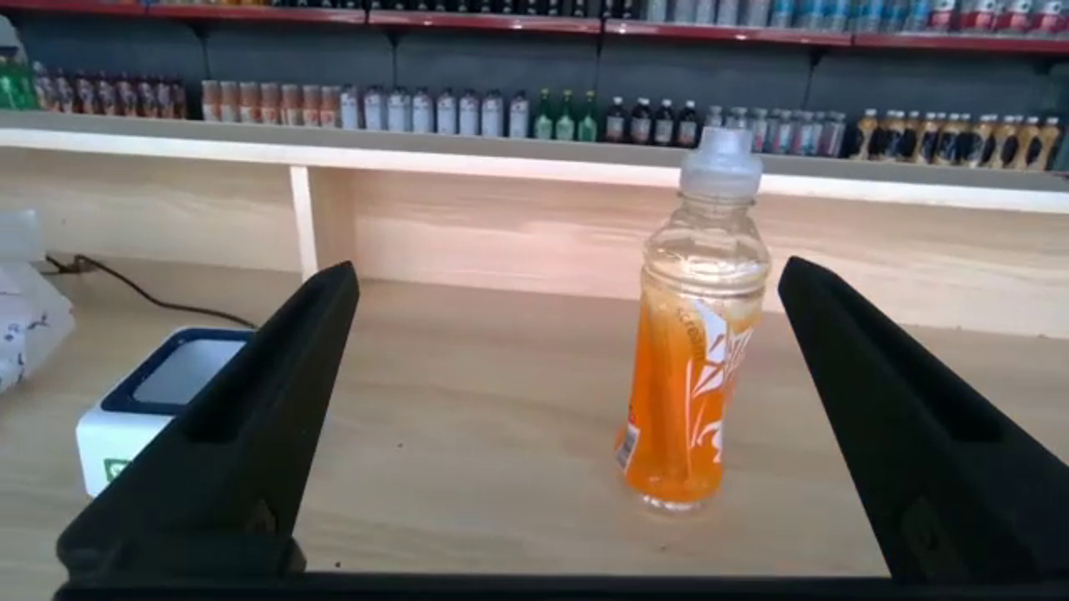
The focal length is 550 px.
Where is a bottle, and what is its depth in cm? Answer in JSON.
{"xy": [707, 261], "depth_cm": 28.1}
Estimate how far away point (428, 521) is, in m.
0.294
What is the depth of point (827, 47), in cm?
171.9
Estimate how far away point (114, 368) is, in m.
0.408
